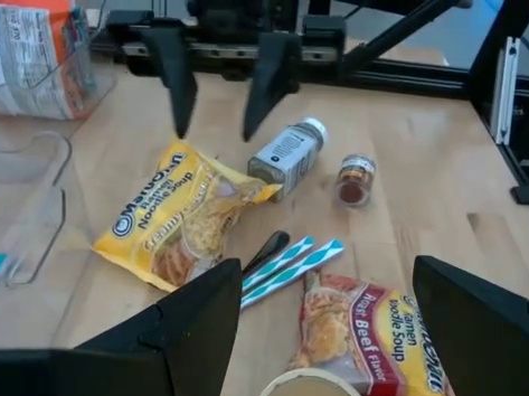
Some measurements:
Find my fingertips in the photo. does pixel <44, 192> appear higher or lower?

Higher.

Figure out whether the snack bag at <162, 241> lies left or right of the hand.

left

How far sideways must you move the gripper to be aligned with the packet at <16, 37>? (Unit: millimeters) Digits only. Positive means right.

-297

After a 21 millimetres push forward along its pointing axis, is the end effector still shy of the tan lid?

Yes.

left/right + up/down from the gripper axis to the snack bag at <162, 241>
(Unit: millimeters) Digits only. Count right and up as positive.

(-117, -75)

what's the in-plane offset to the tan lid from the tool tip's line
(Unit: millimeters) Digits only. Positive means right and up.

(-1, -91)

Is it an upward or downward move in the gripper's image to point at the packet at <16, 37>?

up

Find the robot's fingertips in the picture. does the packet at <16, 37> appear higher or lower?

Higher.

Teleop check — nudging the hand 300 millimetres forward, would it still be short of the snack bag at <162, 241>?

No.

